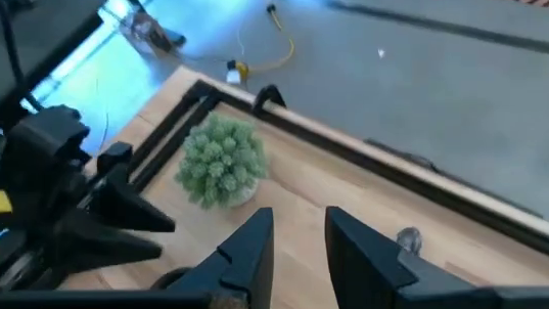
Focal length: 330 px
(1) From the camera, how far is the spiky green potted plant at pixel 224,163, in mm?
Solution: Around 490 mm
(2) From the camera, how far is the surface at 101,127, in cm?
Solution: Around 216.6 cm
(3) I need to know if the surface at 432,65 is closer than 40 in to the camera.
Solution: No
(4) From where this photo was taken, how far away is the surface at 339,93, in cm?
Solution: Around 175.7 cm
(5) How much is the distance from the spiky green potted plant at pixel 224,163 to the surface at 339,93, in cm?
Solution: Around 137.4 cm
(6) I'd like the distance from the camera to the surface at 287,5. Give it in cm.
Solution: Around 228.0 cm
